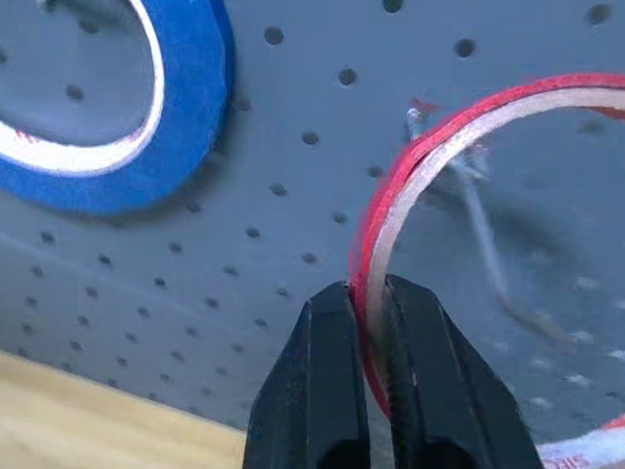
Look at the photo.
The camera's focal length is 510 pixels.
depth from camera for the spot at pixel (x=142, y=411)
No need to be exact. 0.29m
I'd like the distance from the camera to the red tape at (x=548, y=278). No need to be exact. 0.18m
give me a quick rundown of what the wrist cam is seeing A dark two-fingered gripper is holding the rim of a red roll of tape in front of a grey-blue pegboard. A blue roll of tape is at the upper left, and a metal hook shows through the red roll. There's a strip of pale wood-coloured surface at the lower left.
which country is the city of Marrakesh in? Morocco
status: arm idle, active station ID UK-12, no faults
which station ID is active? The active station ID is UK-12.
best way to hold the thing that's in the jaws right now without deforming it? Pinch the ring wall gently
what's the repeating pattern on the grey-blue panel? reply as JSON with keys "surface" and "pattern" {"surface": "grey-blue panel", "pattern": "regularly spaced round holes"}
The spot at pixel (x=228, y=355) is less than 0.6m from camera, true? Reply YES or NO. YES
